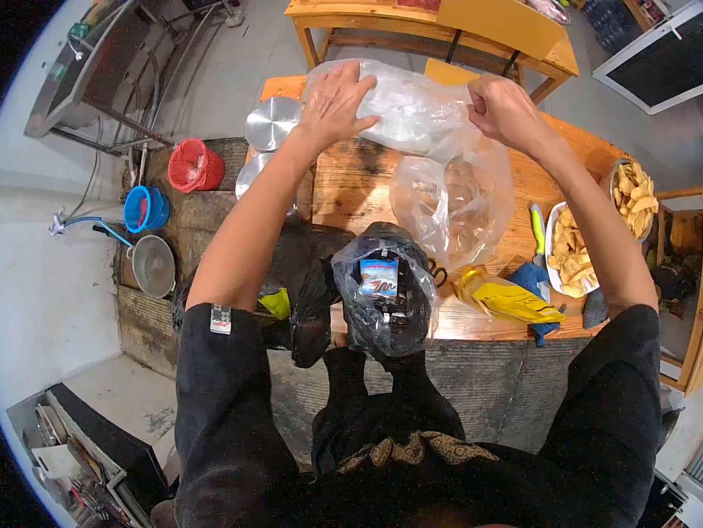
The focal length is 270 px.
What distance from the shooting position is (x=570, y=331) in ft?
1.750

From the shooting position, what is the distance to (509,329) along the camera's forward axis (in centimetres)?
53.7

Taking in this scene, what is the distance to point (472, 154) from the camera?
347mm

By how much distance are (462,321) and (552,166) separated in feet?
1.319

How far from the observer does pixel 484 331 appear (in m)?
0.539

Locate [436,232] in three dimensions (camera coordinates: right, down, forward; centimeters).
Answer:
(9.7, -3.6, 29.6)

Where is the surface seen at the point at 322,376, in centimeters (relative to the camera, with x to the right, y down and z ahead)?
(-15.9, 57.7, 131.1)

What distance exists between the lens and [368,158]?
0.547 m

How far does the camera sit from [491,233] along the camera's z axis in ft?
1.036

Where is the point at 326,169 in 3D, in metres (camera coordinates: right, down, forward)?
(-0.056, -0.198, 0.548)

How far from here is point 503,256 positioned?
1.735 ft

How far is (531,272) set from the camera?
20.29 inches

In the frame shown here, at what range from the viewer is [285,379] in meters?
1.344
